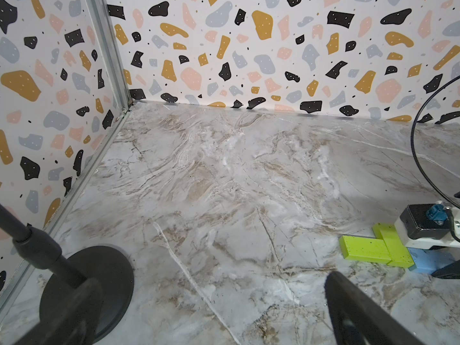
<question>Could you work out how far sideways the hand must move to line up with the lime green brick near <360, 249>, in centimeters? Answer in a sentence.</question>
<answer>To line the gripper up with the lime green brick near <360, 249>, it needs to move 22.3 cm right.</answer>
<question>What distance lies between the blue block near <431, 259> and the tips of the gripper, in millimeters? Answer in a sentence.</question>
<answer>Distance from the claw tips to the blue block near <431, 259> is estimated at 383 mm.</answer>
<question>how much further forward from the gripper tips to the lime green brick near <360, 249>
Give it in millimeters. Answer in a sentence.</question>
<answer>The remaining forward travel before the fingers are even with the lime green brick near <360, 249> is 164 mm.</answer>
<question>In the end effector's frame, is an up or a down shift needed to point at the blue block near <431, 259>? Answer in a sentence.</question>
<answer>In the end effector's frame, pointing straight at the blue block near <431, 259> requires the gripper to move down.</answer>
